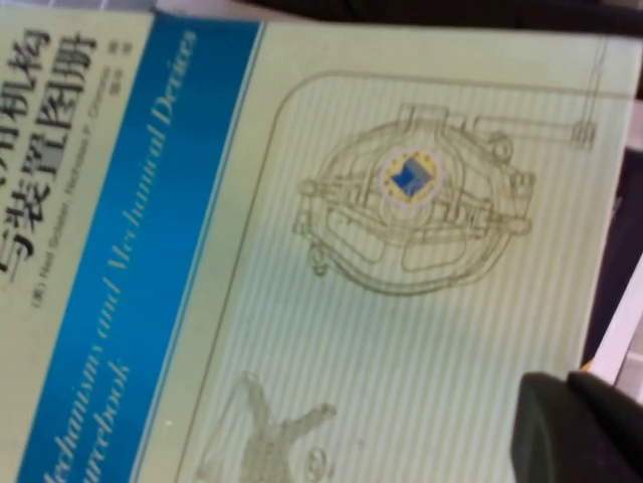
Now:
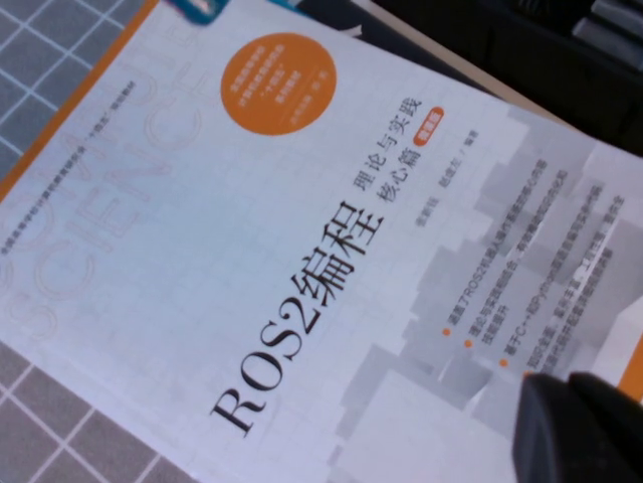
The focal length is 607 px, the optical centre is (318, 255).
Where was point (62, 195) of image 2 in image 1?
out of view
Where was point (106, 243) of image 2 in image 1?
out of view
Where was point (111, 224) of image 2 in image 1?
out of view
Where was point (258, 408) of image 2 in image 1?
out of view
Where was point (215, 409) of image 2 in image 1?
out of view
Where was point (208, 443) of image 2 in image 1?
out of view
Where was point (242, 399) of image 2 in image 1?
out of view
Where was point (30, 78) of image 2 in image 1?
out of view
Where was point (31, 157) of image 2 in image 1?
out of view
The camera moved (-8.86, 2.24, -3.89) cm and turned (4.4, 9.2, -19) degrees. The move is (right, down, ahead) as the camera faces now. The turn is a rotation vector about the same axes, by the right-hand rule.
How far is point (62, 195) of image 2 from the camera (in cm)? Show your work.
Same point in image 1: out of view, so can't triangulate
Depth by eye ≈ 26.0 cm
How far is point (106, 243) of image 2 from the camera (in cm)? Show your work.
Same point in image 1: out of view, so can't triangulate
Depth by eye ≈ 24.9 cm
